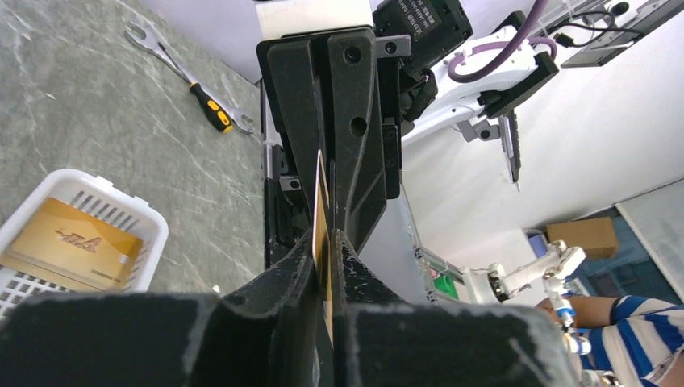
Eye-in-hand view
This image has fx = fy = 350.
Depth reading at the surface at (556, 165) (centimetres)? Just the number.
Answer: 165.1
Depth reading at the surface at (93, 86) (centimetres)? Just the number.
Answer: 39.8
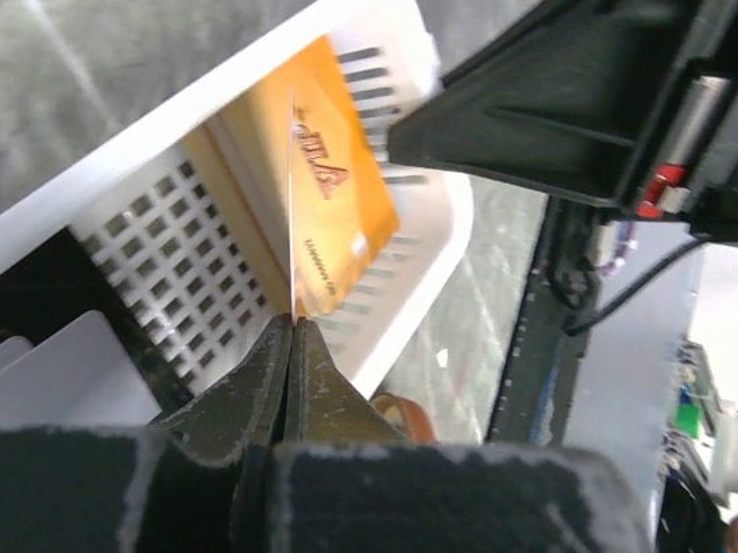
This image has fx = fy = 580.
Depth reading at the surface at (267, 81) (centimetres)? Just the number.
Answer: 17.3
Depth reading at the surface at (424, 286) (centimetres)? Just the number.
Answer: 21.2
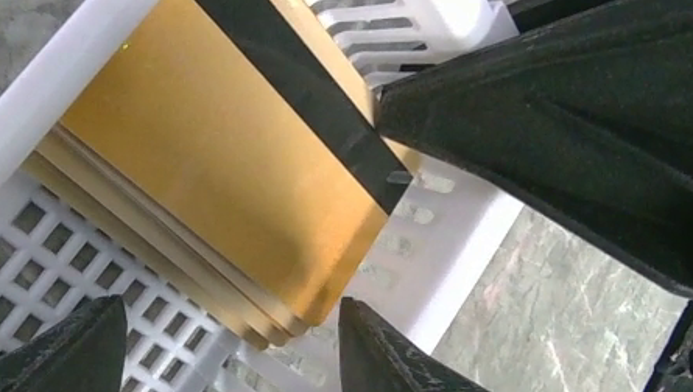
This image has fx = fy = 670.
Depth reading at the surface at (457, 293) (centimetres)? Just the number.
Answer: 16.3
Depth reading at the surface at (402, 206) (centimetres)? Just the number.
Answer: 17.6
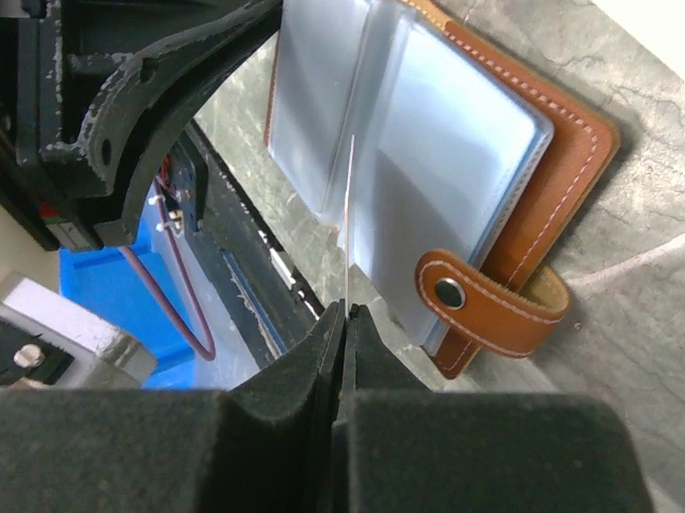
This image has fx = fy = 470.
Depth reading at the surface at (504, 107) (centimetres)? Just the number.
Answer: 11.5
Depth reading at the surface at (445, 61) (centimetres)? Just the number.
Answer: 12.9
